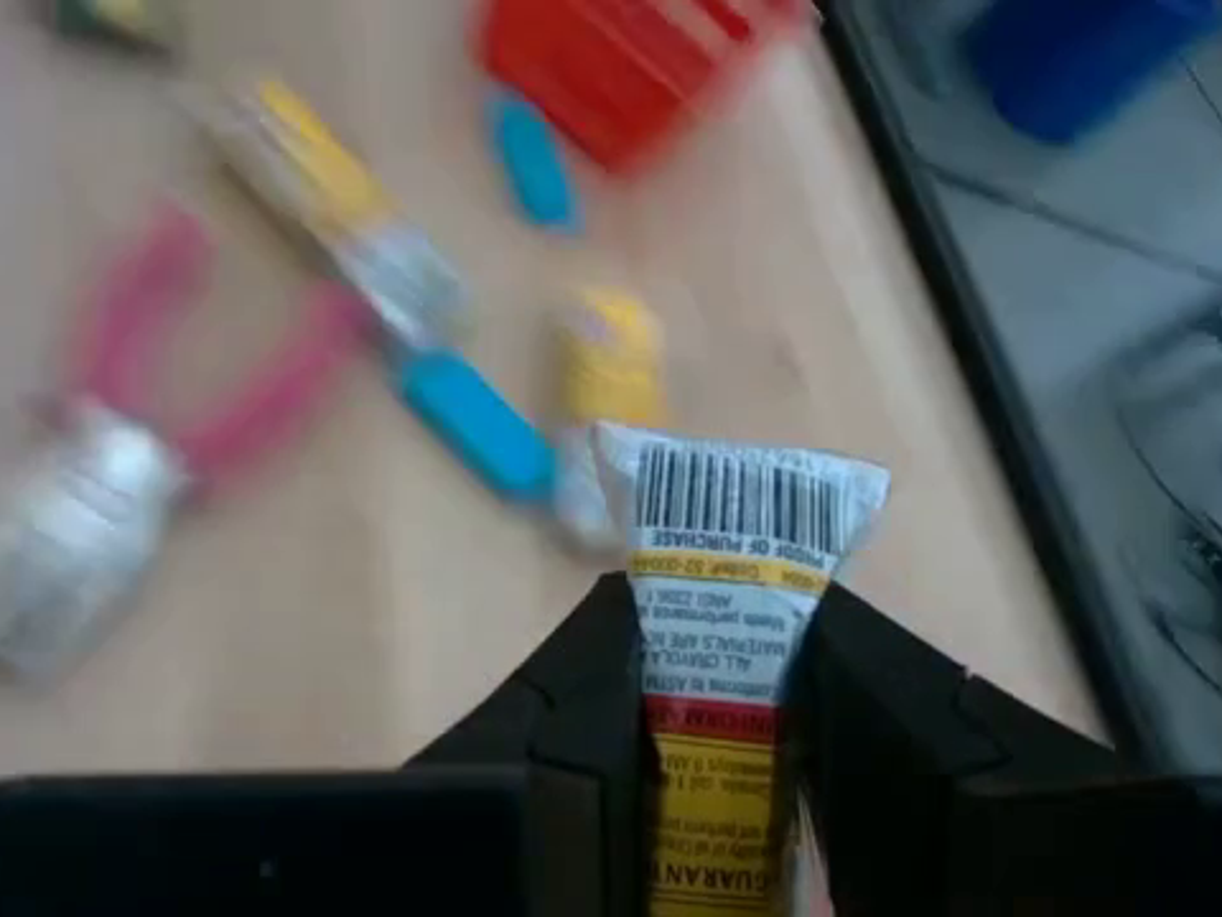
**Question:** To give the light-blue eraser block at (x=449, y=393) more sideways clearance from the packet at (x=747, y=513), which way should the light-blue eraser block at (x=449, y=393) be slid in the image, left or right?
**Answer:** left

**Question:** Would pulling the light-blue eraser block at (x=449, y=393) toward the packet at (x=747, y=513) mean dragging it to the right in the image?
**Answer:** yes

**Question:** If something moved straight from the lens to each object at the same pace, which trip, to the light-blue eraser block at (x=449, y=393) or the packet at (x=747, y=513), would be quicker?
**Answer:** the packet

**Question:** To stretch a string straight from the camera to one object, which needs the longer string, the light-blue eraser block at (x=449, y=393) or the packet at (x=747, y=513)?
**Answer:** the light-blue eraser block

